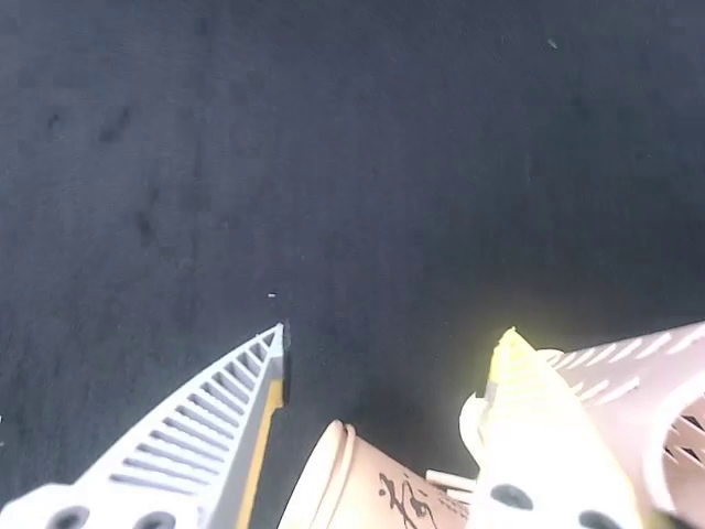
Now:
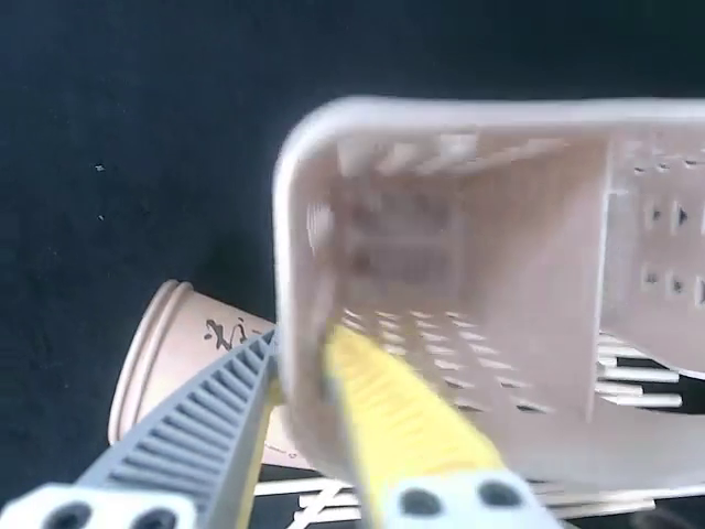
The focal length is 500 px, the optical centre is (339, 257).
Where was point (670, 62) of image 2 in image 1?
out of view
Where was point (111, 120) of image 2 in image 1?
[293, 255]
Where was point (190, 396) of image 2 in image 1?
on the gripper
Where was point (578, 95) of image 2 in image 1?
out of view
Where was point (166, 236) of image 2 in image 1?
[324, 373]
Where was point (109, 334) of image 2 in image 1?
hidden
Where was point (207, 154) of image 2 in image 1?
[376, 300]
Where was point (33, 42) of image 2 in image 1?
[236, 176]
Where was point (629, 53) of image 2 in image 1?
out of view
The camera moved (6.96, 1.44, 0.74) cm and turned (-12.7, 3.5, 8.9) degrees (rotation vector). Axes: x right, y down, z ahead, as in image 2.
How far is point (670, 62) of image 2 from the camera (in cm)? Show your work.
In image 1: out of view, so can't triangulate
Depth ≈ 26.3 cm
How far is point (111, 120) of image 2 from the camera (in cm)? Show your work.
In image 1: (293, 255)
Lens distortion: small
Corrected for the turn = (293, 255) rotated by (12.7, -3.5, -8.9) degrees = (252, 152)
Disparity in x = 252 − 111 = 141 px
Pixels from centre = 252 − 339 = -87 px
Depth = (focal length × move right − pixels from centre × move ahead) ÷ disparity = (500 × 6.96 − (-87) × 0.74) ÷ 141 = (3480 − (-64.38)) ÷ 141 = 3544.38 ÷ 141 = 25.1 cm
